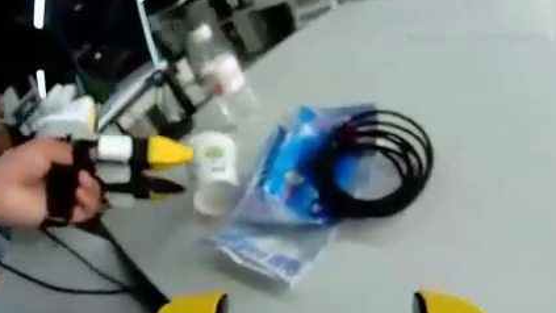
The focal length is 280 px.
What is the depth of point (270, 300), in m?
0.200
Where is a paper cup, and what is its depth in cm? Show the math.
Pixel: (213, 172)
Endpoints: (193, 175), (237, 171)
Size in pixels = sqrt((237 - 193)**2 + (175 - 171)**2) = 44 px
Real size ~ 4.7 cm
Depth = focal length * real size / size in pixels = 280 * 4.7 / 44 = 29.9 cm
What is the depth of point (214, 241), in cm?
23.2
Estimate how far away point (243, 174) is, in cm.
34.5
